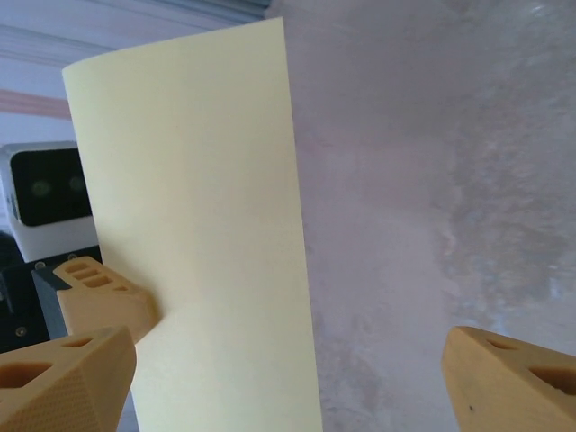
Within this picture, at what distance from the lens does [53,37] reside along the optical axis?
0.584m

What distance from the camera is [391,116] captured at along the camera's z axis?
0.319m

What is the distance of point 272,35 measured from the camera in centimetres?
11.8

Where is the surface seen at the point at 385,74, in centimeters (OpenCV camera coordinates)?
(9.3, -13.0, 32.8)

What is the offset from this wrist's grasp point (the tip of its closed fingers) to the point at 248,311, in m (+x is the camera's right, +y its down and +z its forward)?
(-0.016, 0.006, 0.050)

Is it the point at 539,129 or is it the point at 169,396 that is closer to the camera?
the point at 169,396

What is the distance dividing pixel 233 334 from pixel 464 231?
0.176 meters

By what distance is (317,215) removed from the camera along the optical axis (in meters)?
0.443

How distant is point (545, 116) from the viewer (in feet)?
0.641

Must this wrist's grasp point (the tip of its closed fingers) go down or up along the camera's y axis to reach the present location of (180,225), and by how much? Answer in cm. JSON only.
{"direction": "up", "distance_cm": 2.9}

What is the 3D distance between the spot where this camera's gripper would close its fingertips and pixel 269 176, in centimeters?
5.9

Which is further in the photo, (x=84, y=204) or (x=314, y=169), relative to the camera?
(x=314, y=169)

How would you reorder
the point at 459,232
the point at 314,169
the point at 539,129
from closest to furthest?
the point at 539,129 → the point at 459,232 → the point at 314,169

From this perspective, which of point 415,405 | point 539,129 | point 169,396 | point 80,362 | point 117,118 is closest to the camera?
point 80,362

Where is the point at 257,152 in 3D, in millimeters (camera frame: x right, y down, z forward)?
(-10, -22, 128)

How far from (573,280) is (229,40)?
20.0 cm

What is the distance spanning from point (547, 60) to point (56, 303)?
0.912ft

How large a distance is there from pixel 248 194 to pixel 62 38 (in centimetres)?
64.8

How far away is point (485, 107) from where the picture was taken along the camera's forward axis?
0.230m

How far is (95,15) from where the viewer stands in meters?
0.601

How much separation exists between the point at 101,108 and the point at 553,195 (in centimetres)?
22.9

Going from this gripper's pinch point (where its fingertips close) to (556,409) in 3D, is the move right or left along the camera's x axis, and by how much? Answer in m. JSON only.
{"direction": "right", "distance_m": 0.043}

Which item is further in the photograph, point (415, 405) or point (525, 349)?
point (415, 405)

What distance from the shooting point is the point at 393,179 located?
31.1 centimetres

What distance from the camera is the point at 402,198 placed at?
29.9cm

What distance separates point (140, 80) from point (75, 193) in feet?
0.320

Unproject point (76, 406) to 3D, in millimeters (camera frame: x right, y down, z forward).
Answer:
(-42, 39, 71)
